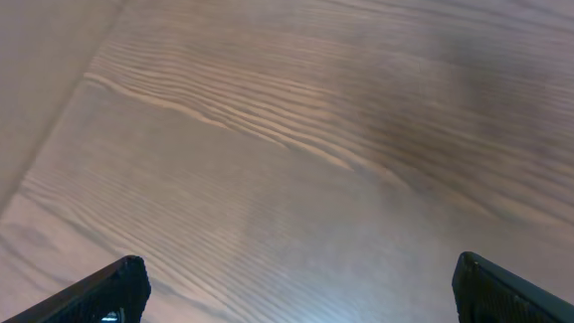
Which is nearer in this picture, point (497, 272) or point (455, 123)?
point (497, 272)

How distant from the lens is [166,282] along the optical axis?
14.21 inches

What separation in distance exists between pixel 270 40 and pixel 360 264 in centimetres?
29.0

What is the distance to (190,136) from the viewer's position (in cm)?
40.7

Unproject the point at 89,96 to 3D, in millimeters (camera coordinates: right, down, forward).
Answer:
(-300, -98, 489)

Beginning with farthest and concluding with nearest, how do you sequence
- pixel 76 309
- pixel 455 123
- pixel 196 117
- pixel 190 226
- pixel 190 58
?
pixel 190 58 > pixel 196 117 > pixel 190 226 > pixel 455 123 > pixel 76 309

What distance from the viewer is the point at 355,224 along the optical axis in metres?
0.315

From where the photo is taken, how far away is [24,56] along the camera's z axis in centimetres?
44.1

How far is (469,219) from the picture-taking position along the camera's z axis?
285 millimetres

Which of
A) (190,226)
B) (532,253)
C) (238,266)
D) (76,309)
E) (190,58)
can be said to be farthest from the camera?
(190,58)

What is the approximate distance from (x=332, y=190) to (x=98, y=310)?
0.272m

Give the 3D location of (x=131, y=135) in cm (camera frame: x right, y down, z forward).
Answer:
(-21.0, -3.5, 44.0)

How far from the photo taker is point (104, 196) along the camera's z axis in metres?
0.425

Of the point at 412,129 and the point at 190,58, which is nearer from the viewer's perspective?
the point at 412,129

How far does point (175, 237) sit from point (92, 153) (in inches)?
7.55

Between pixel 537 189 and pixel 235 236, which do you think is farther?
pixel 235 236

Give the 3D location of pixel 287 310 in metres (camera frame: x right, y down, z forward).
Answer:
(0.001, 0.144, 0.312)

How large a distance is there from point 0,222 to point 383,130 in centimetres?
54.8

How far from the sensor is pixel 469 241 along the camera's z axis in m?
0.280

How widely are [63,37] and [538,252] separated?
631 mm

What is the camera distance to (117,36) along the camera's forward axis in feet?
1.669

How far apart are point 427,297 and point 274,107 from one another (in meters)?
0.250

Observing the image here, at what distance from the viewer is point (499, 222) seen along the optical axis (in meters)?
0.276
